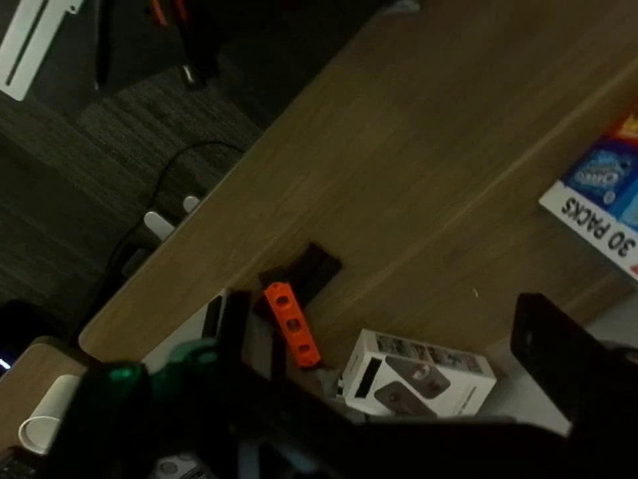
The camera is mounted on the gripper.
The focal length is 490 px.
The orange bar near column 293, row 326 lies at roughly 818 mm from the camera.
Taking depth into account, the orange bar near column 293, row 326 and the white carton near column 417, row 375 are 227 mm apart.
Of pixel column 65, row 158 and the black block near column 318, row 269, the one with the larger depth is pixel column 65, row 158.
In the real scene, the black block near column 318, row 269 and pixel column 532, row 287 are separated by 357 mm, point to point.
